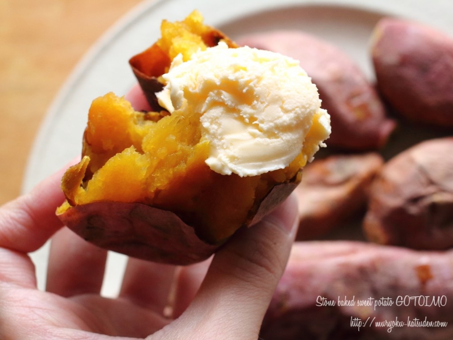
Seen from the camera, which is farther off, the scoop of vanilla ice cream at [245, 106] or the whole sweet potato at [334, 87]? the whole sweet potato
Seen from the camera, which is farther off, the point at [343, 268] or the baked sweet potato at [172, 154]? the point at [343, 268]
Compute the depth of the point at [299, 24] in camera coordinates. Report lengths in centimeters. 33.8 cm
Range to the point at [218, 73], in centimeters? 17.8 cm
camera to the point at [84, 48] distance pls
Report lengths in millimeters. 339 mm
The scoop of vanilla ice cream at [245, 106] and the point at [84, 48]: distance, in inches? 7.2 in
